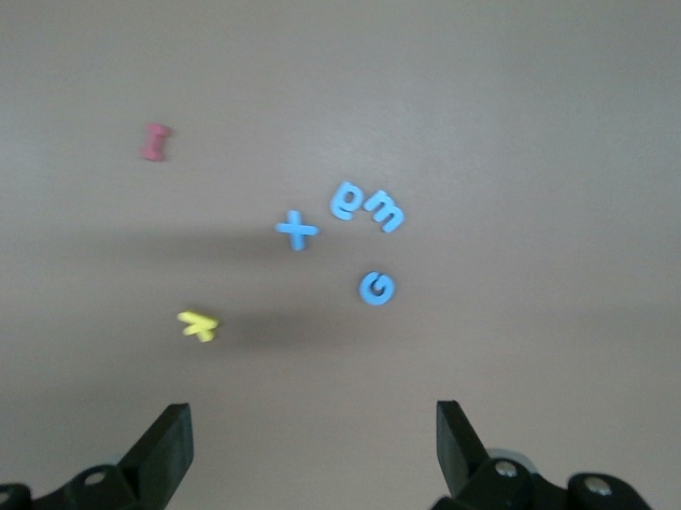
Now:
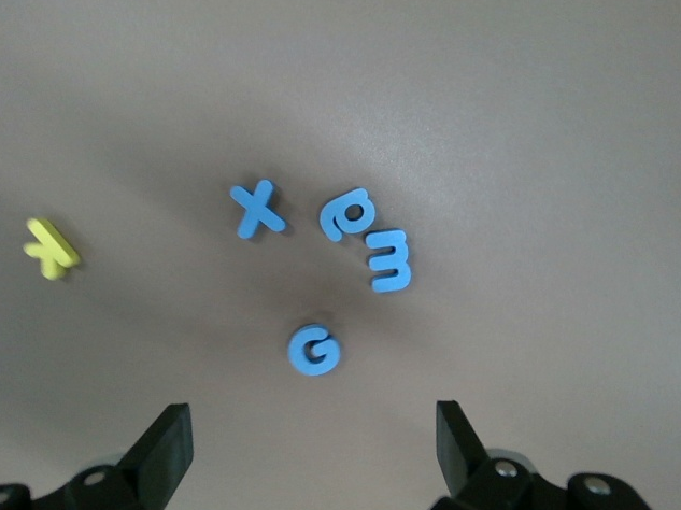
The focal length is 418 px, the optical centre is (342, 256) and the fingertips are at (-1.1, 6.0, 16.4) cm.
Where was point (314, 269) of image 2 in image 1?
[347, 242]
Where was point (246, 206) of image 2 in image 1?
[289, 231]
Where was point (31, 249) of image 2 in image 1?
[188, 330]
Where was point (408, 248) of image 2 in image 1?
[390, 197]
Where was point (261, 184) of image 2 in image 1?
[290, 214]
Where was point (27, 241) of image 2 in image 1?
[184, 327]
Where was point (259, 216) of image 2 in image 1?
[300, 232]
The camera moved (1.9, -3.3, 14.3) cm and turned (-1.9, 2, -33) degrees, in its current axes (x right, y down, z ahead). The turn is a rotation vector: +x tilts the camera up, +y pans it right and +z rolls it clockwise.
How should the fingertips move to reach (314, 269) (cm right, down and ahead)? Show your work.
In image 1: (347, 242)
Lens distortion: small
Without the rotation = (347, 242) rotated by (1.9, -2, 33) degrees = (344, 230)
Parallax in y = 230 - 269 = -39 px
Pixels from centre = 230 - 256 = -26 px
Depth = (focal length · move down - pixels from centre · move ahead) / parallax = (418 · (-3.3) - (-26) · 14.3) / (-39) = (-1379.4 - (-371.8)) / (-39) = -1007.6 / (-39) = 25.8 cm
Right of the camera = (x - centre x) · depth / focal length = (314 - 342) · 25.8 / 418 = -1.7 cm
Down from the camera = (y - centre y) · depth / focal length = (269 - 256) · 25.8 / 418 = 0.8 cm
From the fingertips = (right, down, depth) - fingertips = (-1.7, 0.8, 25.8) - (-1.1, 6.0, 16.4) = (-0.6, -5.2, 9.4) cm
Would closing now pinch that exact spot? no
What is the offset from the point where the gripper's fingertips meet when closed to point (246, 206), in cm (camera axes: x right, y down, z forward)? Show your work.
In image 1: (289, 231)
Lens distortion: small
Without the rotation = (289, 231) rotated by (1.9, -2, 33) degrees = (301, 189)
Parallax in x = 301 - 246 = 55 px
Pixels from centre = 301 - 342 = -41 px
Depth = (focal length · move right - pixels from centre · move ahead) / parallax = (418 · 1.9 - (-41) · 14.3) / 55 = (794.2 - (-586.3)) / 55 = 1380.5 / 55 = 25.1 cm
Right of the camera = (x - centre x) · depth / focal length = (246 - 342) · 25.1 / 418 = -5.8 cm
Down from the camera = (y - centre y) · depth / focal length = (206 - 256) · 25.1 / 418 = -3.0 cm
From the fingertips = (right, down, depth) - fingertips = (-5.8, -3.0, 25.1) - (-1.1, 6.0, 16.4) = (-4.7, -9.0, 8.7) cm
Would closing now pinch that exact spot? no
